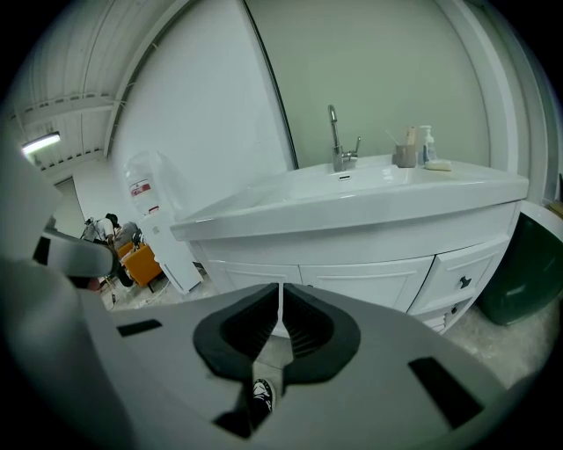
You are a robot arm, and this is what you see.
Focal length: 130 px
depth at the shiny tap (m) ... 0.52
the spot at x=343, y=251 camera distance (m) ... 0.23
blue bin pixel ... Not in the image
